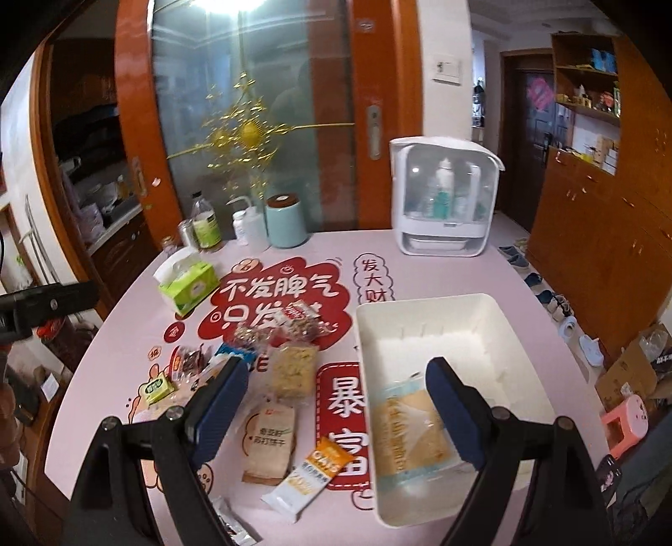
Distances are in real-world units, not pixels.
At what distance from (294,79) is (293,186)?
33.6 centimetres

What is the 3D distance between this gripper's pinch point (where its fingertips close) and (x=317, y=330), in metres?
0.33

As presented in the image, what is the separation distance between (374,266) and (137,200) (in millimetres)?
1819

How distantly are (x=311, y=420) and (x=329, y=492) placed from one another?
0.367ft

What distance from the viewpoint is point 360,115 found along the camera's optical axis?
0.58 meters

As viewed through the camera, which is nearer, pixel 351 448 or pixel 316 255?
pixel 351 448

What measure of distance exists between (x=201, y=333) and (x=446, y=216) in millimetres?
620

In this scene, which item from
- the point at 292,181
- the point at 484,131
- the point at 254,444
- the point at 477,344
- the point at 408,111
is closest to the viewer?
the point at 254,444

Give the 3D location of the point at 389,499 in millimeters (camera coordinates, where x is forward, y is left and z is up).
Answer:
(234, -65, -261)

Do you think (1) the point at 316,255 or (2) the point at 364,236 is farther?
(2) the point at 364,236

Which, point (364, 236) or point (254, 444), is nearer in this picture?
point (254, 444)

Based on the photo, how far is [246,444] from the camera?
0.997 ft

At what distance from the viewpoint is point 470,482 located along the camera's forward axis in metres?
0.23

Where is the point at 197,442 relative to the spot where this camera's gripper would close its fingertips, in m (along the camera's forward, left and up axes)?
(-0.068, 0.045, -0.012)

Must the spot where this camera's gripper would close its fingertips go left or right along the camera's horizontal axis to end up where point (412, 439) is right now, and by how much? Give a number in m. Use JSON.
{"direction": "right", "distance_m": 0.089}

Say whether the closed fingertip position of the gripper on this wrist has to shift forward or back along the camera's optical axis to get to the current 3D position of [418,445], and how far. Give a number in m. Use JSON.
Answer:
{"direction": "forward", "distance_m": 0.120}

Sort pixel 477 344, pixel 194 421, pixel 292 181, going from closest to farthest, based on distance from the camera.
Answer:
pixel 194 421, pixel 477 344, pixel 292 181

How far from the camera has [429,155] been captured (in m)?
0.51

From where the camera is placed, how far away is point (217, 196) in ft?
2.40

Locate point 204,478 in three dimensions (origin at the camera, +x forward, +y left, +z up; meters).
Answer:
(0.254, 0.187, -0.267)

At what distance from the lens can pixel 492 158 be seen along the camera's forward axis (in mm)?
466

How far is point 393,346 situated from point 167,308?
1.757ft

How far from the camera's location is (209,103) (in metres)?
0.54

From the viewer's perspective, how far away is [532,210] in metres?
2.13

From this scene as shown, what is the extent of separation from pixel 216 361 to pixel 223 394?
1.200ft

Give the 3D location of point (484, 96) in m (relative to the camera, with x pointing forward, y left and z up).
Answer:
(1.993, -1.736, 2.268)

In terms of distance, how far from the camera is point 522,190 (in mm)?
2232
